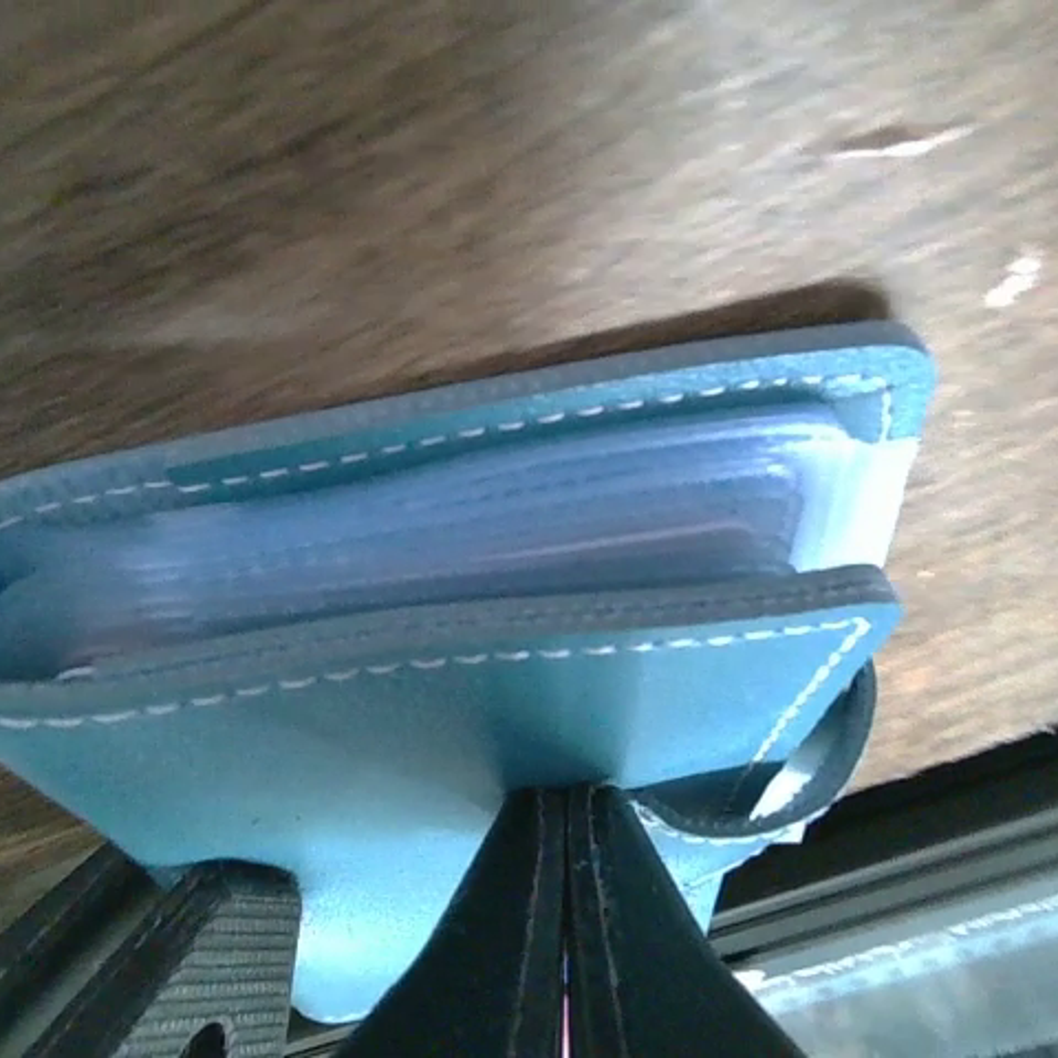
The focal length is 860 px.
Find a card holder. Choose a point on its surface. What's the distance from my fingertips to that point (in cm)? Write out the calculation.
Where the fingertips would meet: pixel (565, 839), depth ≈ 9.5 cm
Card holder: pixel (287, 644), depth ≈ 6.3 cm
Ahead = object depth - fingertip depth = 6.3 - 9.5 = -3.2 cm
Right of the fingertips ≈ -2.1 cm
Down from the fingertips ≈ -2.6 cm
Total distance = √(ahead² + right² + down²) = √((-3.2)² + (-2.1)² + (-2.6)²) = 4.6 cm
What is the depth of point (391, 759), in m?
0.076
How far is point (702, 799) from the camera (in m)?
0.090
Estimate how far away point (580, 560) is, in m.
0.068
